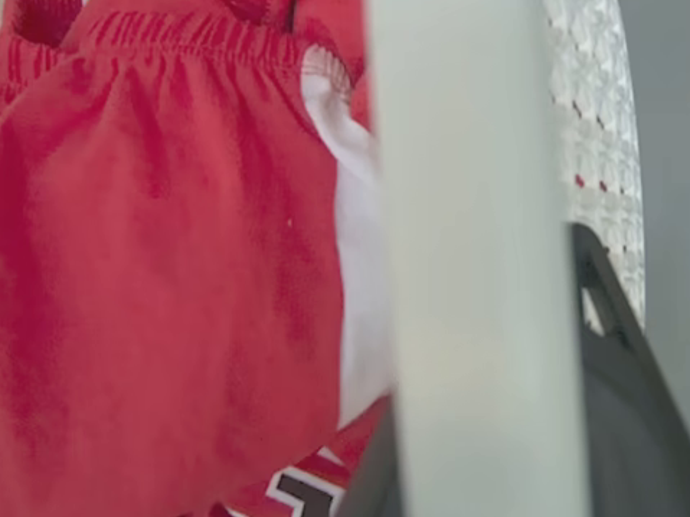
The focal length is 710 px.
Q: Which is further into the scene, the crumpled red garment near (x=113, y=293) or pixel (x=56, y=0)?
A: Pixel (x=56, y=0).
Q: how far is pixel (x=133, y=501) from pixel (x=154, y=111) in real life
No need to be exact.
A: 3 inches.
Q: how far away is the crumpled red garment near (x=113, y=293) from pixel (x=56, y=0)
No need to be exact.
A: 5 inches.
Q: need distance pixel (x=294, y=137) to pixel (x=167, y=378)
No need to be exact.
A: 2 inches.
